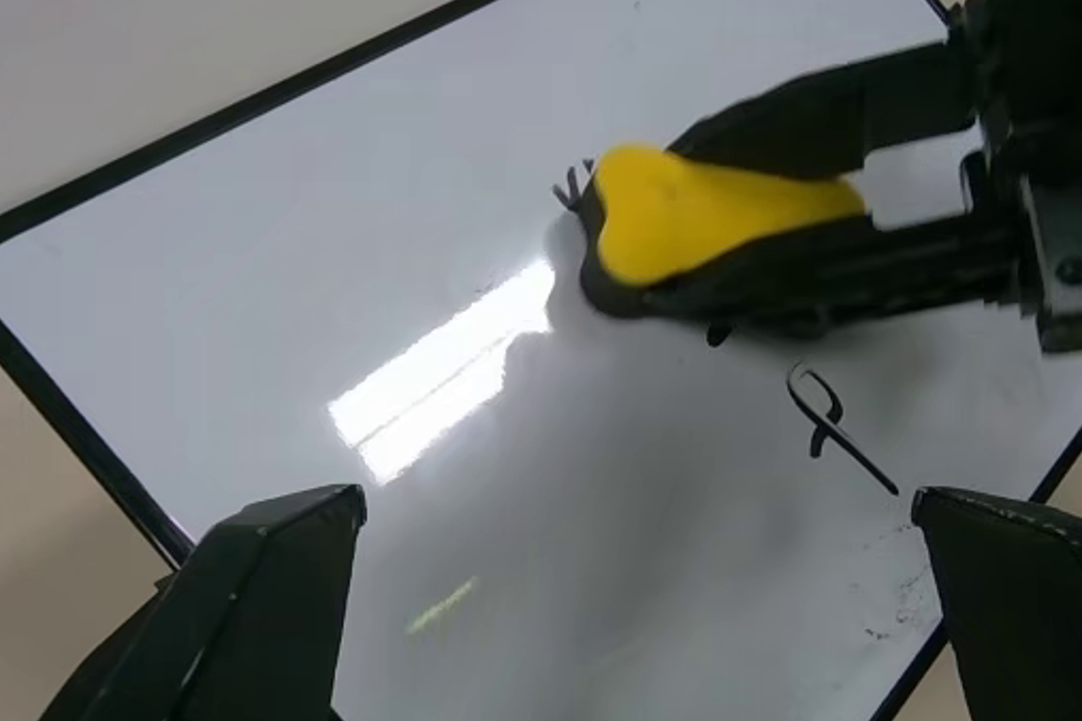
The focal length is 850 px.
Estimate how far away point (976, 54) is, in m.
0.159
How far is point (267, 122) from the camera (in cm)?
17.3
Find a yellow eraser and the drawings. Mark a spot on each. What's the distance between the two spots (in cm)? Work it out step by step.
Yellow eraser: at (713, 227), depth ≈ 17.5 cm
Drawings: at (820, 408), depth ≈ 19.6 cm
Difference across the image ≈ 4.6 cm
Depth difference = 19.6 - 17.5 = 2.1 cm
Total distance = √(difference across the image² + depth difference²) = √(4.6² + 2.1²) = 5.1 cm
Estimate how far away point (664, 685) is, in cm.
17.0
